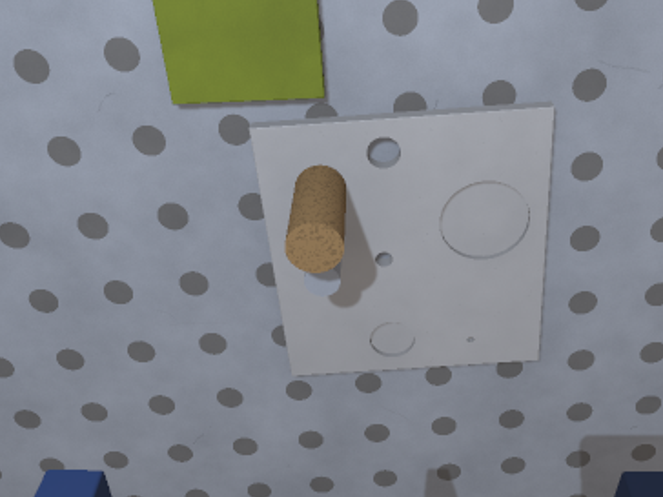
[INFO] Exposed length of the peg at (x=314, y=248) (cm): 6.2 cm
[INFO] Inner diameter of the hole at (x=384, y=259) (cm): 1.0 cm
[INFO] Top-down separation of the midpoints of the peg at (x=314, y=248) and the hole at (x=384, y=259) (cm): 5.8 cm
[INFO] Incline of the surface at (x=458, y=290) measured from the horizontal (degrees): 0 deg
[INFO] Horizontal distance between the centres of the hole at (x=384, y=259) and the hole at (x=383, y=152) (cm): 6.7 cm
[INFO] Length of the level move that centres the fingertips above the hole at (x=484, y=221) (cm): 12.2 cm
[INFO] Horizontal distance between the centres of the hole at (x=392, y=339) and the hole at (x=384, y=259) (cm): 5.9 cm
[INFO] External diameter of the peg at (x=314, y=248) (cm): 2.8 cm
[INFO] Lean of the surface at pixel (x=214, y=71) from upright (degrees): 90 deg
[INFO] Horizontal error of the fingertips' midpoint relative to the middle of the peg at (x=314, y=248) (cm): 8.4 cm
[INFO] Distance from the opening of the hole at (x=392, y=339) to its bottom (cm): 0.4 cm
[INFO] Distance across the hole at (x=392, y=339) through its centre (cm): 2.8 cm
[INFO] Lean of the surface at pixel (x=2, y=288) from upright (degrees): 90 deg
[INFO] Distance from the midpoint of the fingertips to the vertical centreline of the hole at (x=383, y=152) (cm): 6.1 cm
